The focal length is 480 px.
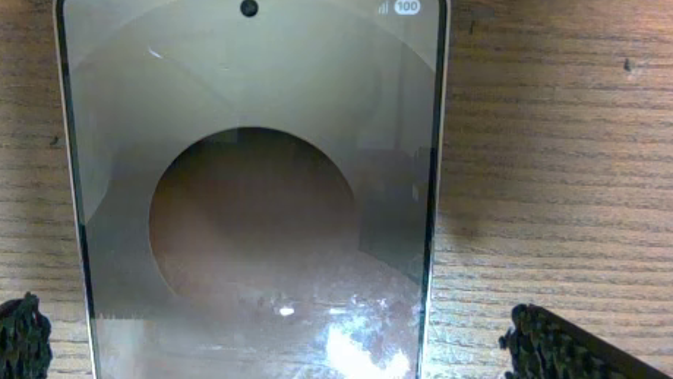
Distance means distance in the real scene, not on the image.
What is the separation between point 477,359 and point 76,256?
103 mm

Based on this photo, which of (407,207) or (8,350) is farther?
(407,207)

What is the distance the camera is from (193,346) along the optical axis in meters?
0.11

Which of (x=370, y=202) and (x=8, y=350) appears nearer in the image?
(x=8, y=350)

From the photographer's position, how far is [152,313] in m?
0.11

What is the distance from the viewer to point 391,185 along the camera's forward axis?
4.02 inches

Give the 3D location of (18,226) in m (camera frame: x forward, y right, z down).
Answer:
(0.105, -0.075, 0.009)

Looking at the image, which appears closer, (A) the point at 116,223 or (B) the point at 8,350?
(B) the point at 8,350

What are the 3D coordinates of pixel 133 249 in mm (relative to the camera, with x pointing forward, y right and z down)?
(101, -45, 13)

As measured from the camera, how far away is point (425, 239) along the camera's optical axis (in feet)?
0.35

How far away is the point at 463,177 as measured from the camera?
0.374 ft

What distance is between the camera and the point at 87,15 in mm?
87

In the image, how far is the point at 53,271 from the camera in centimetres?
10.9

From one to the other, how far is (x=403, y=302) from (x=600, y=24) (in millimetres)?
75

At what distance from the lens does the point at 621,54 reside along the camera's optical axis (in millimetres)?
110

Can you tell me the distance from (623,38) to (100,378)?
0.466 feet

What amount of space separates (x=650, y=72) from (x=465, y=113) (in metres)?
0.04

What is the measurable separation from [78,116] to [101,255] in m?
0.03

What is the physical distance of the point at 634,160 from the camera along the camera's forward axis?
117 mm

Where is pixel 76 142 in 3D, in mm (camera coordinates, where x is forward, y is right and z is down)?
(93, -54, -10)

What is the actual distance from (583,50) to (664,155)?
33mm
